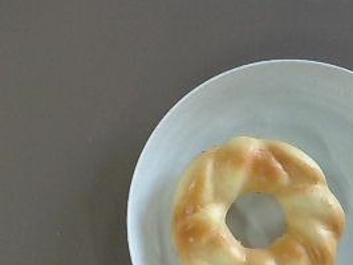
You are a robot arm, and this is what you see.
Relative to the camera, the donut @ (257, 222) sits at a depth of 15.5 inches.
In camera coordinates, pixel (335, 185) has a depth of 16.0 inches.
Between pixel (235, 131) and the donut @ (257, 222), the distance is 2.3 inches.
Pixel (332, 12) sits 16.7 inches from the camera.
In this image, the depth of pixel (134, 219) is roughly 14.9 inches.
